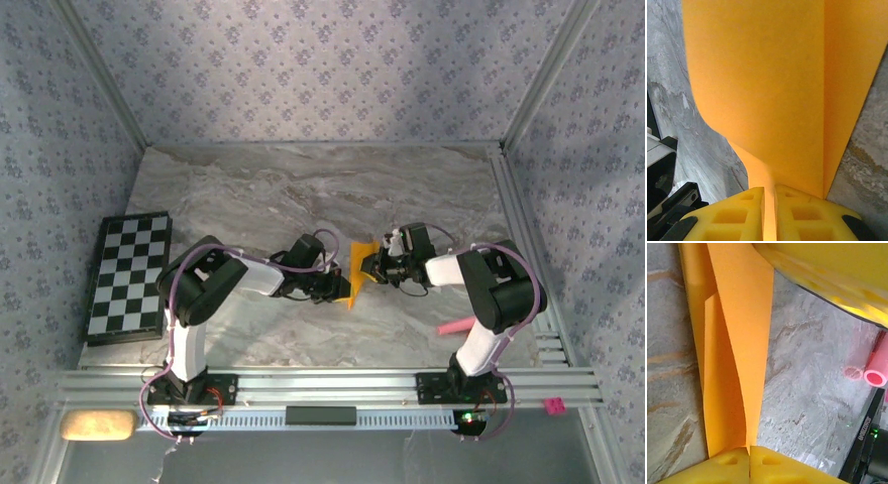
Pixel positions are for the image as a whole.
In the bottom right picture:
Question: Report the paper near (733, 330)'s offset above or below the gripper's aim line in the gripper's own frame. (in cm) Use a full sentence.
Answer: Measured in the wrist cam image, the paper near (733, 330)'s vertical distance from the end effector's aim line is 4.7 centimetres up.

